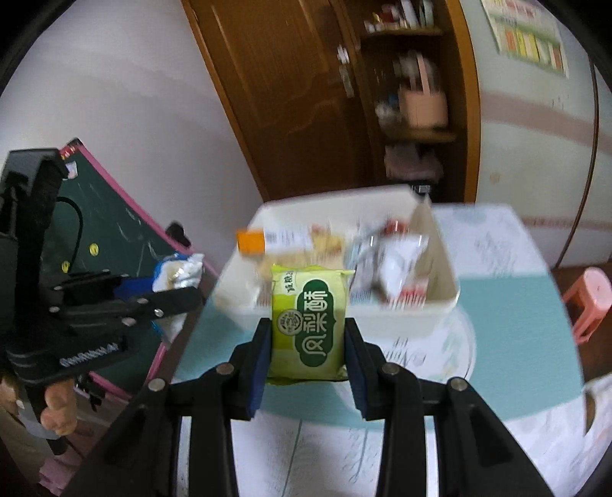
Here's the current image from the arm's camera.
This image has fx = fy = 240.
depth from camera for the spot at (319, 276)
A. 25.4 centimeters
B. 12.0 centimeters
B. 12.0 centimeters
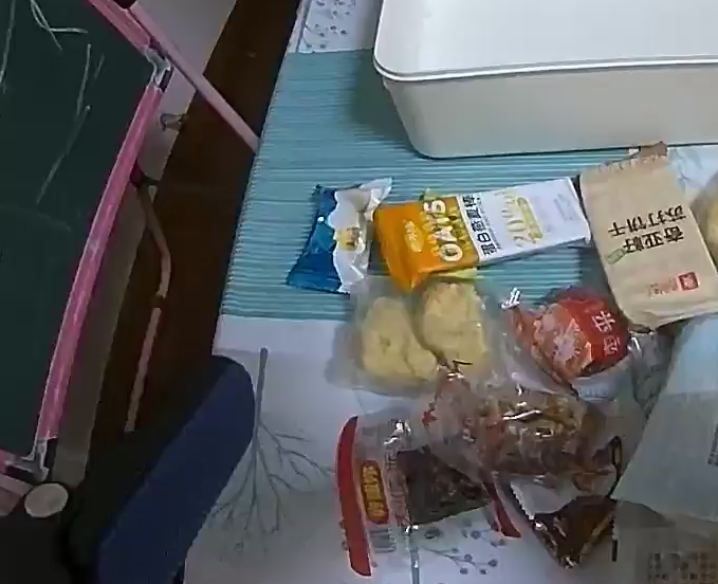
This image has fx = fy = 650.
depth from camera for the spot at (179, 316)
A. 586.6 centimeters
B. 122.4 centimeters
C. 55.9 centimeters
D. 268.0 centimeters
B. 122.4 centimeters
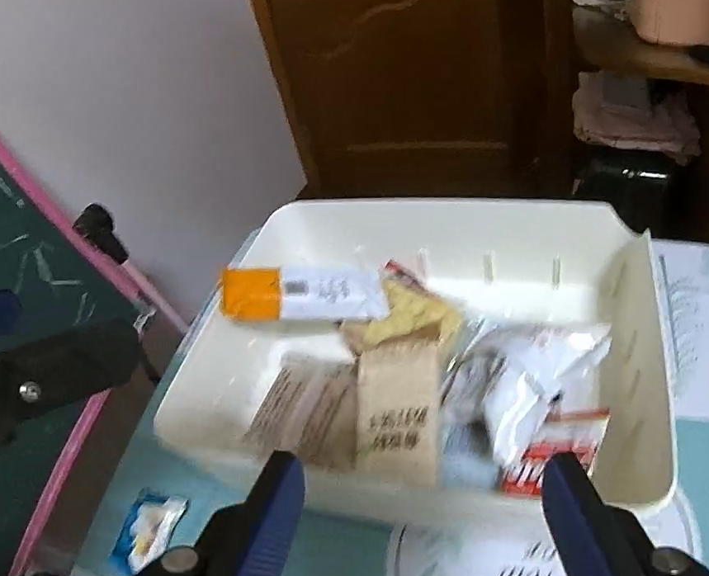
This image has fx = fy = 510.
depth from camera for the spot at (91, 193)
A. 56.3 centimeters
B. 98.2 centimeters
B. 98.2 centimeters
